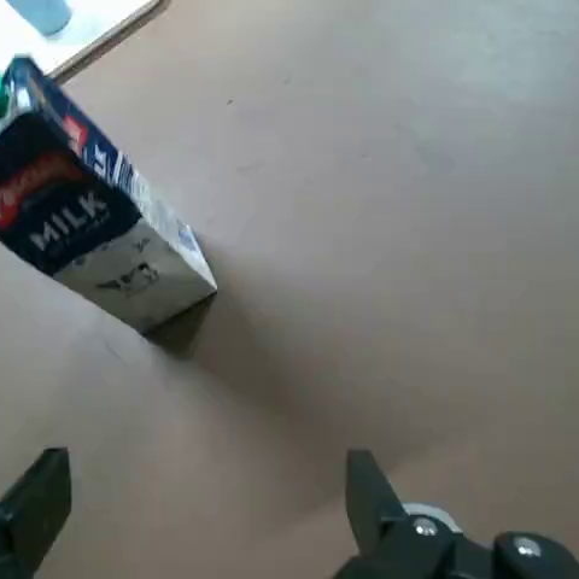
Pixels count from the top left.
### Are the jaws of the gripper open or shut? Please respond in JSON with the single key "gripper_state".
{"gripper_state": "open"}

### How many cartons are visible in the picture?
There is one carton visible.

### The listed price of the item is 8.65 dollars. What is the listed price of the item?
8.65 dollars

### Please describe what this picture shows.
The picture shows a dark blue and white milk carton on a plain, brownish surface, with the black jaws of a gripper at the lower edge and part of a bright white area with a blue object in the upper left corner.

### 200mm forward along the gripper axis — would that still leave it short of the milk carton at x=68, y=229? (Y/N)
N

